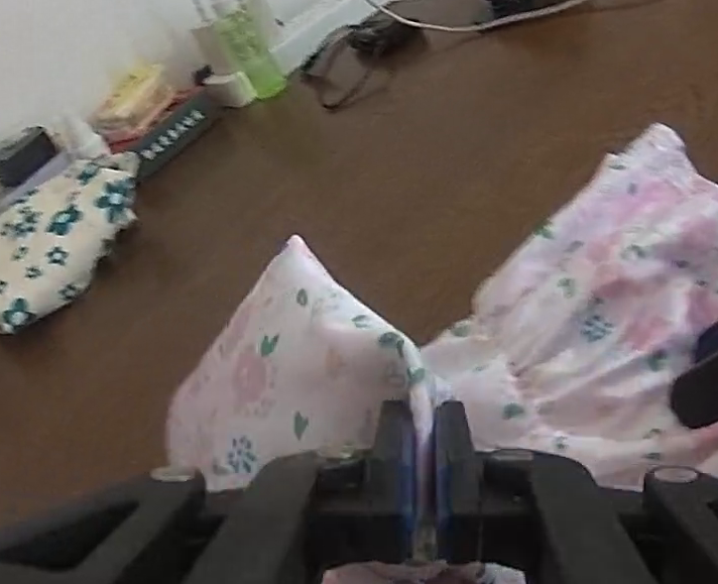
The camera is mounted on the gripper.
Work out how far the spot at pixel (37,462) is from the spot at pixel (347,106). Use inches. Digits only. 13.5
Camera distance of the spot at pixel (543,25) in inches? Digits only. 20.4
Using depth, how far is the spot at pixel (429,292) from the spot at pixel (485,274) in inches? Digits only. 1.1
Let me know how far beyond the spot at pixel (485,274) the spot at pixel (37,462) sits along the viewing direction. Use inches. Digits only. 2.3
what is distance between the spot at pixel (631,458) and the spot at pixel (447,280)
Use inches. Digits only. 6.1
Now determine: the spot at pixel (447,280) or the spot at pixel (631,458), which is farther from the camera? spot at pixel (447,280)
